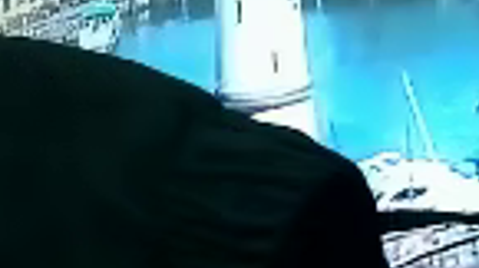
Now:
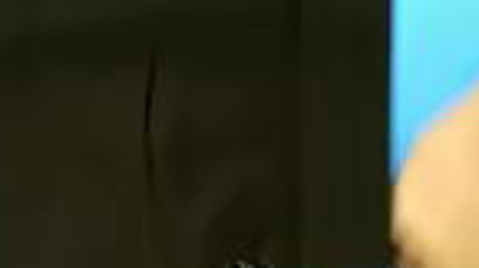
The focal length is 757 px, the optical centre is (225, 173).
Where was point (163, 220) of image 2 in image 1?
out of view
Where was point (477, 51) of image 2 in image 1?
out of view
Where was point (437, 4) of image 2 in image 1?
out of view
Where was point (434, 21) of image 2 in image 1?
out of view
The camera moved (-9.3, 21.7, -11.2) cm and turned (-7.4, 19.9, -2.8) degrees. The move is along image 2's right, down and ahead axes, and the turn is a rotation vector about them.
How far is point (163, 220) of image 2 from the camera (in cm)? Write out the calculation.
Match in image 1: out of view, so can't triangulate
Depth: about 40.1 cm
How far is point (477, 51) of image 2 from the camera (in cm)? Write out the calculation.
Match in image 1: out of view, so can't triangulate
Depth: about 42.1 cm
